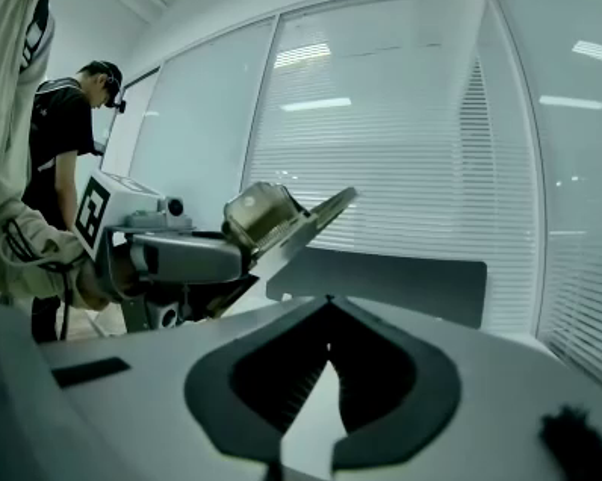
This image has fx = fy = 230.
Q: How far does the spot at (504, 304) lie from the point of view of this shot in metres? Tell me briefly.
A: Measured from the camera, the spot at (504, 304) is 0.566 m away.
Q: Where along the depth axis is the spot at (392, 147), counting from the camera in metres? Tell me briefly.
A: The camera sees the spot at (392, 147) at a depth of 0.687 m.
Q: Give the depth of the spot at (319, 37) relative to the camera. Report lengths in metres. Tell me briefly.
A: The spot at (319, 37) sits 0.787 m from the camera.
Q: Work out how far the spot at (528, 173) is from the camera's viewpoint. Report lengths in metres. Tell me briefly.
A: The spot at (528, 173) sits 0.510 m from the camera.
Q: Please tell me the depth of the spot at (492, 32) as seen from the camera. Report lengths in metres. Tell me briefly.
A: The spot at (492, 32) has a depth from the camera of 0.480 m.
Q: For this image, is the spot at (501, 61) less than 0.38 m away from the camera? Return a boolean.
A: false
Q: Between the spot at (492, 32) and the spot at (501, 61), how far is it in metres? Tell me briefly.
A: The distance from the spot at (501, 61) to the spot at (492, 32) is 0.170 m.
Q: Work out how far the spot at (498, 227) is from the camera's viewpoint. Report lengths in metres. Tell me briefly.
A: In camera coordinates, the spot at (498, 227) has a depth of 0.567 m.
